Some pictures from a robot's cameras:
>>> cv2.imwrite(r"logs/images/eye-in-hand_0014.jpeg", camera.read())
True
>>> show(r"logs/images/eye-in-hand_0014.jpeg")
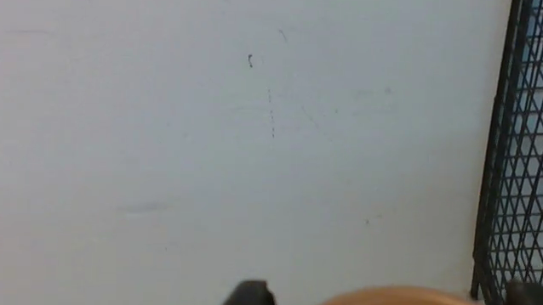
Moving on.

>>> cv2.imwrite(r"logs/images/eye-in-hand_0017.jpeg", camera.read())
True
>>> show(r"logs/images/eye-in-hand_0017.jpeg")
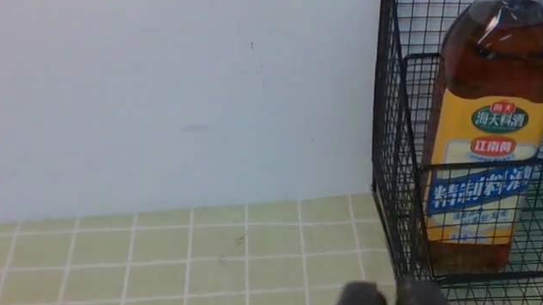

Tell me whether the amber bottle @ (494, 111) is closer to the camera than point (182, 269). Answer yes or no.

yes

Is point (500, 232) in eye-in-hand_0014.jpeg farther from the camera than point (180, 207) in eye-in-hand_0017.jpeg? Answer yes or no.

no

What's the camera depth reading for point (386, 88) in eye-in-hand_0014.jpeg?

approximately 32.0 cm

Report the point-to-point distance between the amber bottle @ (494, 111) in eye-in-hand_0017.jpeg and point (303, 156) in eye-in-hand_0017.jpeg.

approximately 23.9 cm

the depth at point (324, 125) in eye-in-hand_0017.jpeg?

approximately 67.5 cm

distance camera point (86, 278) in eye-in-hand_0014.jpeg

approximately 38.5 cm

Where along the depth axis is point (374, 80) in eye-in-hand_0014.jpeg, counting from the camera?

approximately 31.7 cm

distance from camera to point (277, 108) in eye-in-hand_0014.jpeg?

approximately 32.5 cm

